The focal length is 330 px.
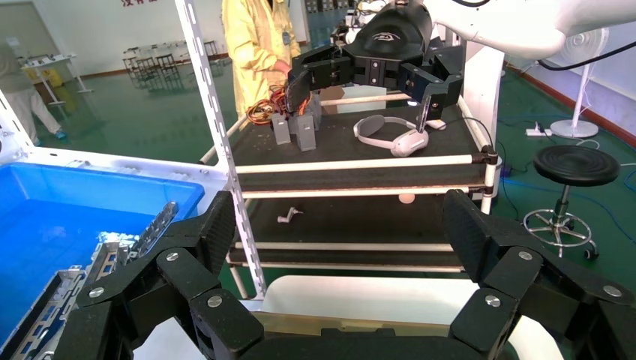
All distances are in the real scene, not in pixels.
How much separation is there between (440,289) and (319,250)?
663 millimetres

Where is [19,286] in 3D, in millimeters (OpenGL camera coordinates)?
(-415, -142, -449)

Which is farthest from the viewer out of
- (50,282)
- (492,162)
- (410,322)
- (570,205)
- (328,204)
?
(570,205)

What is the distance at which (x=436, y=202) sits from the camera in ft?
5.240

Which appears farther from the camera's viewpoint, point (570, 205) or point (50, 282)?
point (570, 205)

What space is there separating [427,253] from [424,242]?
62mm

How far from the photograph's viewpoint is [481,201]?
1214 mm

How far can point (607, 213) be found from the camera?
2474 millimetres

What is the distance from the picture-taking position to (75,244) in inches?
20.24

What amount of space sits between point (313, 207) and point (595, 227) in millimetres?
2165

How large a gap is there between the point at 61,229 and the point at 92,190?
79 millimetres

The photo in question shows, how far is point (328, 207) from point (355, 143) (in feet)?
1.155

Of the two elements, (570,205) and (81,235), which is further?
(570,205)

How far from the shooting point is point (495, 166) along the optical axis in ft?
3.605

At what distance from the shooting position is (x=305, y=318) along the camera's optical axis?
65.4 centimetres

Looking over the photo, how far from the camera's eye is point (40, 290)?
0.443 m

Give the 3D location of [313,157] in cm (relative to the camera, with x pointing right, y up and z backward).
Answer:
(-2.3, 10.5, -131.9)

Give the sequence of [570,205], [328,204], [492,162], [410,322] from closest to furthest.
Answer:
[410,322] < [492,162] < [328,204] < [570,205]

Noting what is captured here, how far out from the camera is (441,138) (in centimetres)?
135.4

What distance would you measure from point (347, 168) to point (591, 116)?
4277 millimetres

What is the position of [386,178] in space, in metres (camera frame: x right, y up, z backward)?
(0.237, 0.018, -1.144)

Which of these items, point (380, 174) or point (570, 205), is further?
point (570, 205)

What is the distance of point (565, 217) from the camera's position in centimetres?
205.9
